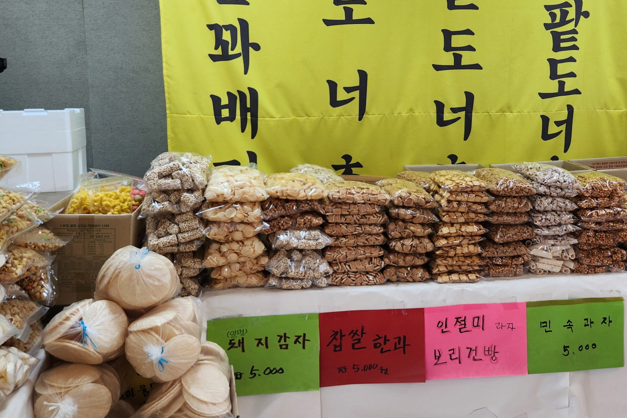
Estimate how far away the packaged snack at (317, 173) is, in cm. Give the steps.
Opposite edges: (293, 167), (344, 181)
True size ≈ 20.9 cm
Apparent size = sqrt((344 - 293)^2 + (181 - 167)^2) = 53 px
Focal length ≈ 640 px
Distance = focal length * true size / apparent size = 640 * 20.9 / 53 = 252.4 cm
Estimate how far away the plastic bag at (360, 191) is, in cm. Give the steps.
Opposite edges: (326, 191), (389, 195)
True size ≈ 22.8 cm
Apparent size = sqrt((389 - 326)^2 + (195 - 191)^2) = 63 px
Distance = focal length * true size / apparent size = 640 * 22.8 / 63 = 231.6 cm
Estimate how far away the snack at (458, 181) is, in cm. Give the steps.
Opposite edges: (432, 181), (482, 181)
True size ≈ 18.6 cm
Apparent size = 482 - 432 = 50 px
Distance = focal length * true size / apparent size = 640 * 18.6 / 50 = 238.1 cm
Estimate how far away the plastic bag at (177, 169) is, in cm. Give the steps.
Opposite edges: (144, 175), (208, 173)
True size ≈ 21.8 cm
Apparent size = sqrt((208 - 144)^2 + (175 - 173)^2) = 64 px
Distance = focal length * true size / apparent size = 640 * 21.8 / 64 = 218.0 cm
